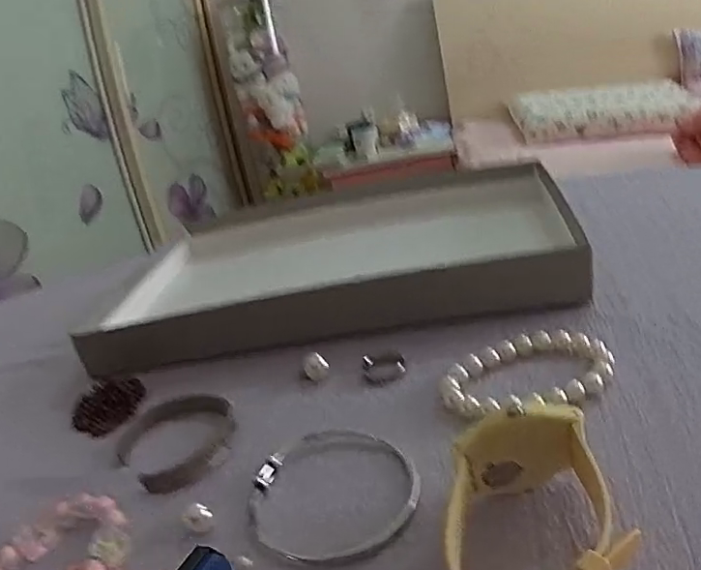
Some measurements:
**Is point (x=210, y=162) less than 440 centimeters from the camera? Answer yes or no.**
Yes.

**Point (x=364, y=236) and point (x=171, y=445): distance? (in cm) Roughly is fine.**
~24 centimeters.

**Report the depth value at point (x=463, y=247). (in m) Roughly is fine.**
~0.41 meters.

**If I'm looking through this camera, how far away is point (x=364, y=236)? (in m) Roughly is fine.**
~0.47 meters.

